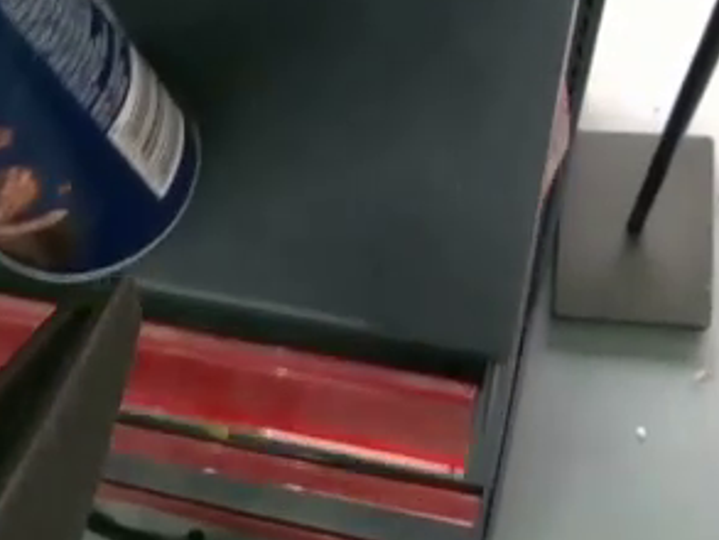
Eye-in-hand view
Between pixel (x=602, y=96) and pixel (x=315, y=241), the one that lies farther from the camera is pixel (x=602, y=96).
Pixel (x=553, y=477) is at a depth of 1.12 m.
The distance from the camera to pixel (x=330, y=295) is 0.21 m.
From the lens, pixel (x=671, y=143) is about 0.96 m away.
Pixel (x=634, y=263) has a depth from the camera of 1.17 m.
